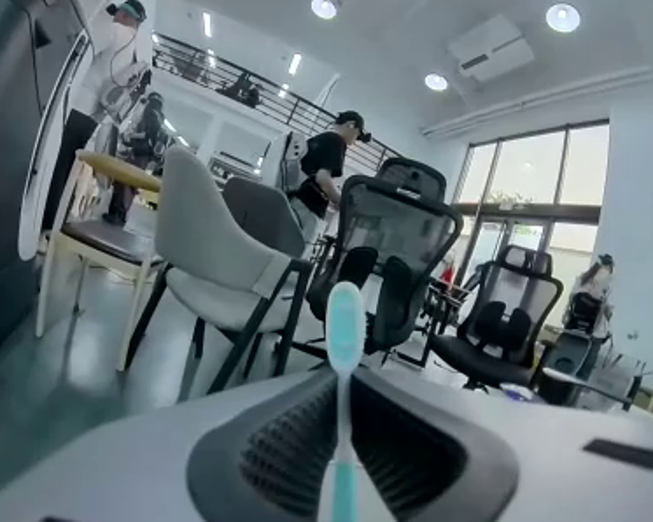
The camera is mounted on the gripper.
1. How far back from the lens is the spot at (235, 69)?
Approximately 4.6 metres.
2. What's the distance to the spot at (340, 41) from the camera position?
Approximately 4.4 metres.
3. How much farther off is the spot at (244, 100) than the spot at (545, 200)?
Approximately 1.2 metres.
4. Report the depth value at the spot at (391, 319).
Approximately 1.1 metres.
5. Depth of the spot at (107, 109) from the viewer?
Approximately 1.1 metres.
